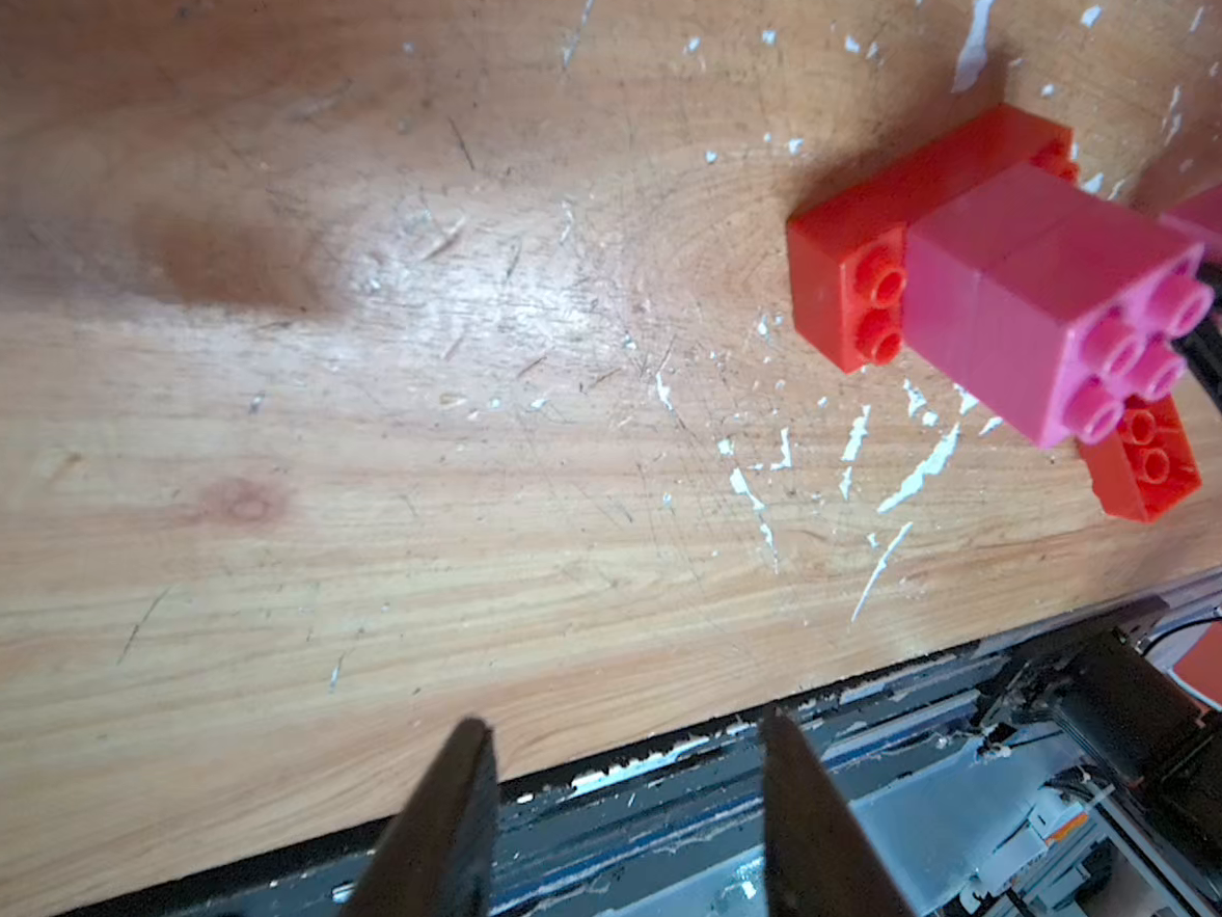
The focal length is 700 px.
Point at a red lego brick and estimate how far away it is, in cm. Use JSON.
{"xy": [1141, 467], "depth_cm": 26.9}
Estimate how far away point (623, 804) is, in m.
0.275
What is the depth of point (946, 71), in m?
0.151
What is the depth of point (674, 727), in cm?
25.4
